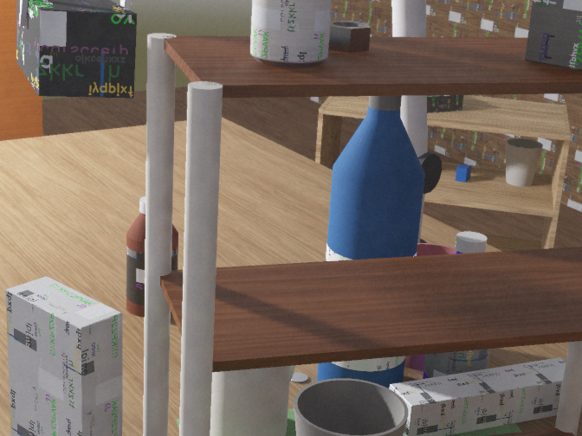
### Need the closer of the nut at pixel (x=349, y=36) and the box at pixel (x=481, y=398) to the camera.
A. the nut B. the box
A. the nut

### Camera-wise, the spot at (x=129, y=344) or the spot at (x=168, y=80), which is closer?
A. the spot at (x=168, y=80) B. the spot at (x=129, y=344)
A. the spot at (x=168, y=80)

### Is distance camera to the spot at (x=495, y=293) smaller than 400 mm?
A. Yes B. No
B. No

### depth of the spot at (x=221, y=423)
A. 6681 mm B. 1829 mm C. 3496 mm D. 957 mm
D. 957 mm

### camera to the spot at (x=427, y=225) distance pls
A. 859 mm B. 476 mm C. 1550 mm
C. 1550 mm

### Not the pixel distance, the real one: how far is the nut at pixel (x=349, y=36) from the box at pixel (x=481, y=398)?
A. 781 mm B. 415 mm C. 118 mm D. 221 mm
B. 415 mm

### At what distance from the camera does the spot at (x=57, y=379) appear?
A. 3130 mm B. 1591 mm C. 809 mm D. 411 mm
C. 809 mm

